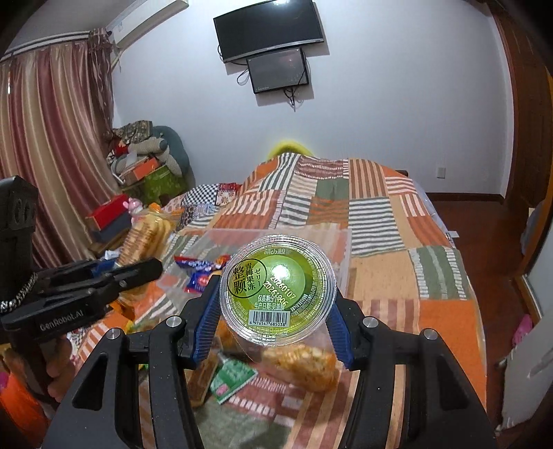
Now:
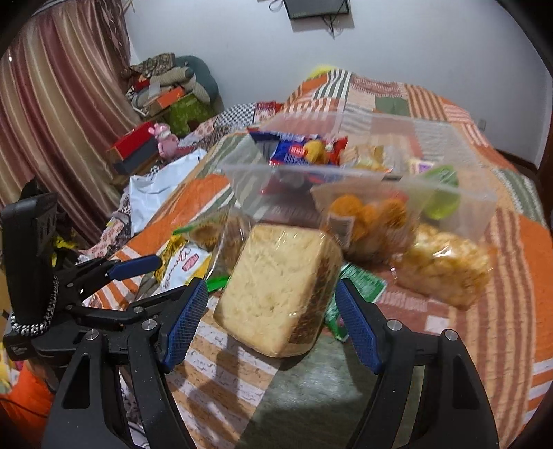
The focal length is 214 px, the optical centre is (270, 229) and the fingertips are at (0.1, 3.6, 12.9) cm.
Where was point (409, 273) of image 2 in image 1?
[269, 368]
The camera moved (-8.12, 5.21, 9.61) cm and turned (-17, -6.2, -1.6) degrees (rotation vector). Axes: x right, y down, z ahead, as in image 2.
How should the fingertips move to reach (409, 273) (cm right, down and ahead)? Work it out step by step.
Match in image 1: (269, 368)
Lens distortion: too large to triangulate
Depth by eye ≈ 12.7 cm
Right of the camera ≈ 10.0 cm
Down from the camera ≈ 3.2 cm
From the fingertips = (right, down, depth) - fingertips = (10.0, 3.2, 12.7) - (0.1, 3.6, 12.9) = (9.9, -0.4, -0.2) cm
Between the fingers? no
